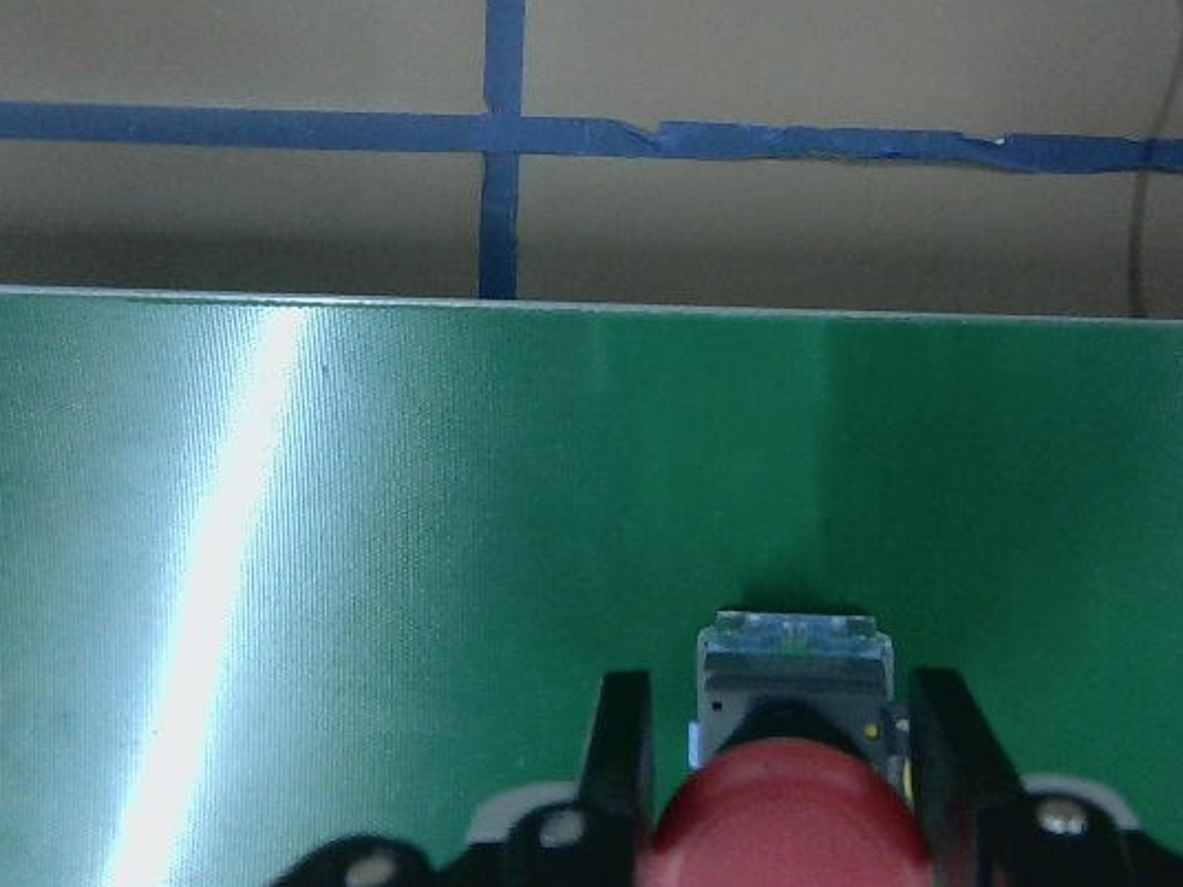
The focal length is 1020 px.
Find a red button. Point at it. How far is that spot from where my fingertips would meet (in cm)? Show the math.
Where the fingertips would meet: pixel (779, 736), depth ≈ 16.0 cm
Red button: pixel (782, 813), depth ≈ 13.7 cm
Forward = object depth − fingertip depth = 13.7 − 16.0 = -2.3 cm
Right of the fingertips ≈ -0.1 cm
Down from the fingertips ≈ 0.2 cm
Distance = √(forward² + right² + down²) = √((-2.3)² + (-0.1)² + 0.2²) = 2.3 cm
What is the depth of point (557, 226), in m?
0.27
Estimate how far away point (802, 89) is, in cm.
26.7
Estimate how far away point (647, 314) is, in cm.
20.3
